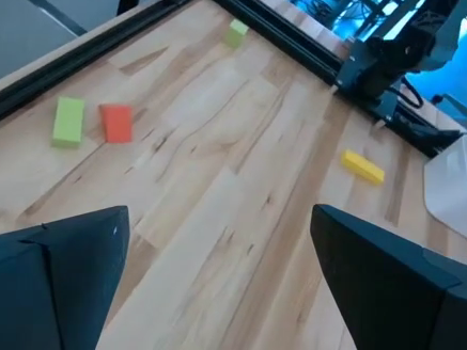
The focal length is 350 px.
1. From the viewpoint of someone looking back toward the camera, is the light green block at (x=66, y=136) right of the light green cube at (x=237, y=29)? Return JSON.
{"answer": "yes"}
2. Does a push to the left in the image carry the red block at (x=117, y=113) toward or away from the light green cube at (x=237, y=29)? Return JSON.
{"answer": "away from"}
3. If the image were rotated a full 360 degrees, which side would the light green block at (x=66, y=136) be on, left or right? Return JSON.
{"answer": "left"}
4. Treating the picture as a map oriented with north at the top, which is further south: the red block at (x=117, y=113) or the light green cube at (x=237, y=29)? Return JSON.
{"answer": "the red block"}
5. Suppose the red block at (x=117, y=113) gets bumped leftward in the photo. Does that move it toward the centre? Return JSON.
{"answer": "no"}
6. If someone said the light green cube at (x=237, y=29) is nearer the camera than the light green block at (x=66, y=136), would they be right or wrong? Return JSON.
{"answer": "wrong"}
